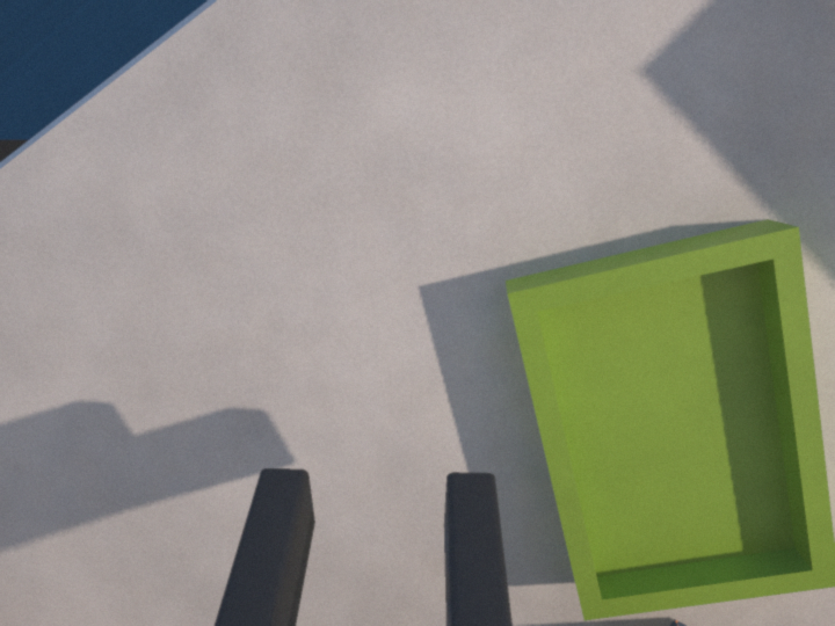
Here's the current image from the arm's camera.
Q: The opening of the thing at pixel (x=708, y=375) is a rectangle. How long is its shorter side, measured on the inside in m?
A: Around 0.047 meters.
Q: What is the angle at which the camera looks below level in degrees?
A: Around 73°.
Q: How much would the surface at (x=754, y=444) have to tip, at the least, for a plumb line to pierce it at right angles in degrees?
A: Around 0°.
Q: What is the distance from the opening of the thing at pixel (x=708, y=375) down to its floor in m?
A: Around 0.008 meters.
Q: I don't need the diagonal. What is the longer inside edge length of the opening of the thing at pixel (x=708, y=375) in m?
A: Around 0.073 meters.
